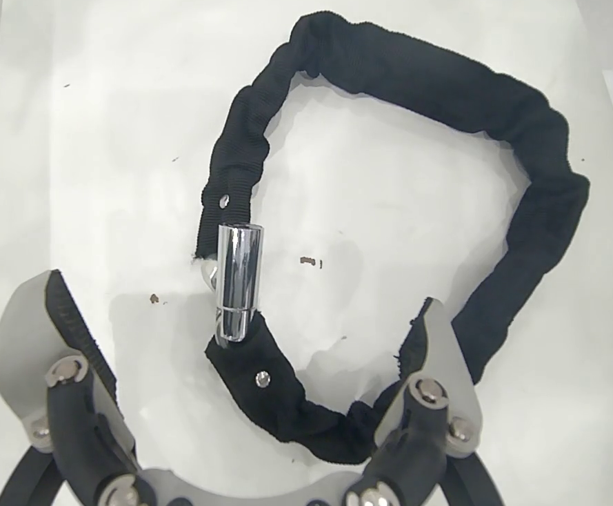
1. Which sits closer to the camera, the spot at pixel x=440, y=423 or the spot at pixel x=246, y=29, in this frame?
The spot at pixel x=440, y=423, it seems.
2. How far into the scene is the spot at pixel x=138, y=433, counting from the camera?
Estimated at 14.0 cm.
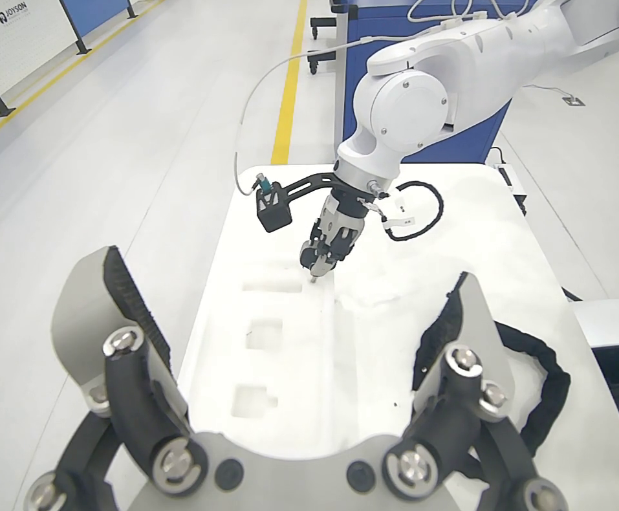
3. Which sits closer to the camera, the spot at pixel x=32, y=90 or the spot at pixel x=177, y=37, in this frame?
The spot at pixel x=32, y=90, it seems.
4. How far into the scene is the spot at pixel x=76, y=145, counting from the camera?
Estimated at 204.3 cm.
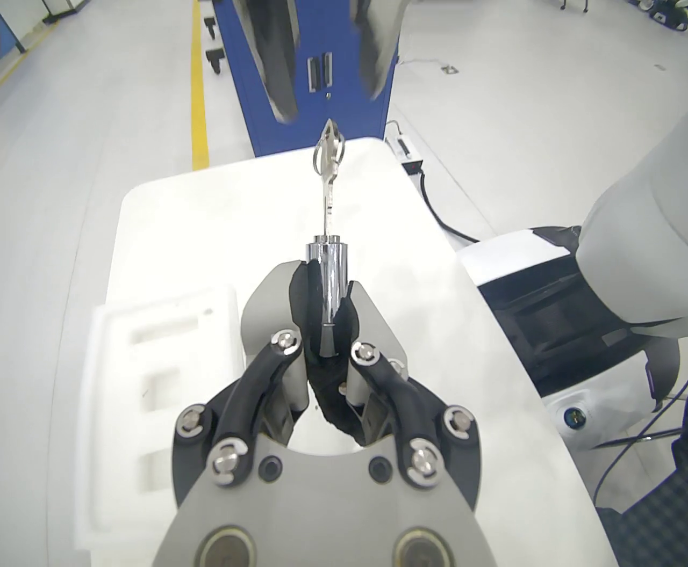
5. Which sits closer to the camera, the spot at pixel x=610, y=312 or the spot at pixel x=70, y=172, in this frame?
The spot at pixel x=610, y=312, it seems.
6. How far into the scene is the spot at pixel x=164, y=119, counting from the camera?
Estimated at 172.1 cm.
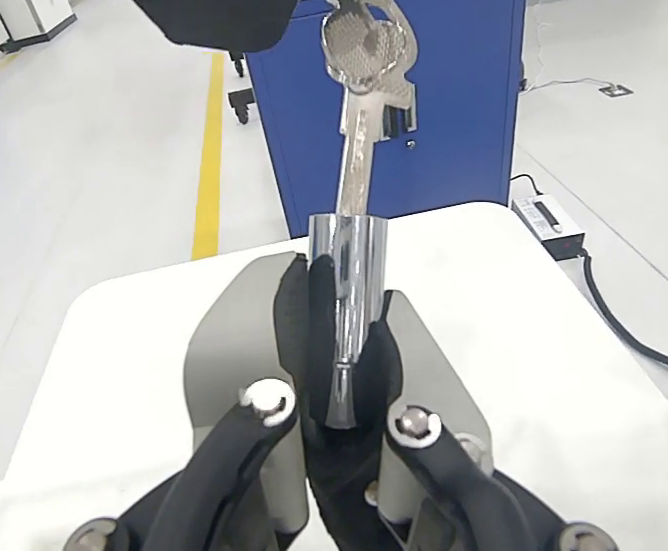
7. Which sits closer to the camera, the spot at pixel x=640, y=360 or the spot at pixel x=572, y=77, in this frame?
The spot at pixel x=640, y=360, it seems.
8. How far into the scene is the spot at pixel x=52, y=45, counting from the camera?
Estimated at 539.1 cm.
